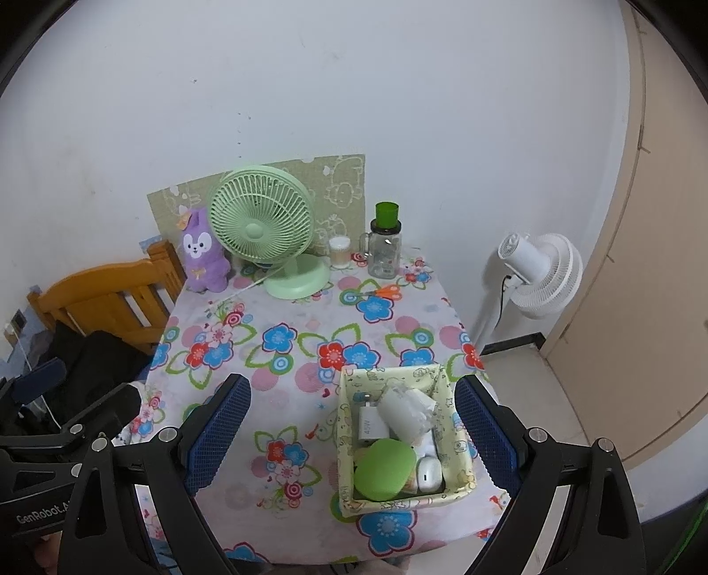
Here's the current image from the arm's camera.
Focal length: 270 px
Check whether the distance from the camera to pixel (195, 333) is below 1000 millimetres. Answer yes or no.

Yes.

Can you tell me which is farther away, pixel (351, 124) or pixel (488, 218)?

Pixel (488, 218).

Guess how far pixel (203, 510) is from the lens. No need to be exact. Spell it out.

Two hundred ninety millimetres.

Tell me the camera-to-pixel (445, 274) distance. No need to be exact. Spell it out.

Eight hundred ninety-nine millimetres.

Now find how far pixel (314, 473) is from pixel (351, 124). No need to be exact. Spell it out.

Seven hundred six millimetres.

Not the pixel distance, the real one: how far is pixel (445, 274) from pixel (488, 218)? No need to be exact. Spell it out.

Two hundred forty-nine millimetres.

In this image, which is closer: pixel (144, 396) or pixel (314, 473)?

Pixel (314, 473).

